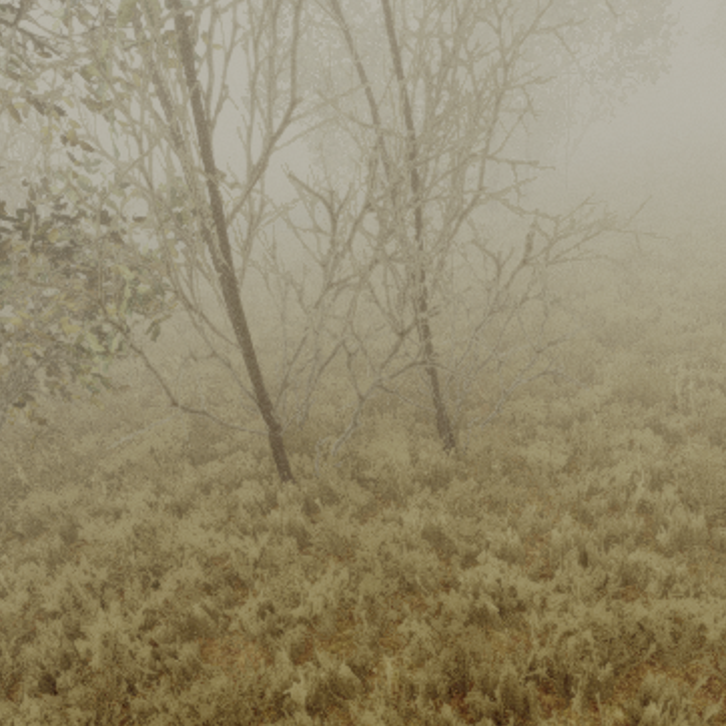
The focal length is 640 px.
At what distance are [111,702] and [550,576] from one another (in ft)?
12.0

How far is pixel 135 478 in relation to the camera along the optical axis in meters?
8.09

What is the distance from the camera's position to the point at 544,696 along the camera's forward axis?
4279 mm

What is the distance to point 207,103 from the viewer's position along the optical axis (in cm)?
615

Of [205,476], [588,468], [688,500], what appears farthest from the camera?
[205,476]

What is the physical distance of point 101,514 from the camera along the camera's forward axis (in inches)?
282

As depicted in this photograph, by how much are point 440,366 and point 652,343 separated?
426 cm

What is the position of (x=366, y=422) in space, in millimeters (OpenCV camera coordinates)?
(30, 747, 7717)

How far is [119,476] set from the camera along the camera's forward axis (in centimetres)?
770

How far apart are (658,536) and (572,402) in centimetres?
278

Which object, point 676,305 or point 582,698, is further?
point 676,305

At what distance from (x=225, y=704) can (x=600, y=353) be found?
680 centimetres

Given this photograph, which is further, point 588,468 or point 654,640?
point 588,468

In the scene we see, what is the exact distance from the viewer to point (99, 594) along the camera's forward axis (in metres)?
5.83

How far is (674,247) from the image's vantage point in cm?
1437

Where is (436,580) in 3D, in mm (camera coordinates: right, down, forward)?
(627, 1889, 5361)

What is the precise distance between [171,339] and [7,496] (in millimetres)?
5648

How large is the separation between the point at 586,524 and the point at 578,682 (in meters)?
2.28

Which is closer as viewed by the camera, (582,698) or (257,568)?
(582,698)

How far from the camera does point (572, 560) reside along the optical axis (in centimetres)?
521

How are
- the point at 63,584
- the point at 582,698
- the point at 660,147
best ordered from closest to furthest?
1. the point at 582,698
2. the point at 63,584
3. the point at 660,147

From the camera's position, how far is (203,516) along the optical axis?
6081 millimetres
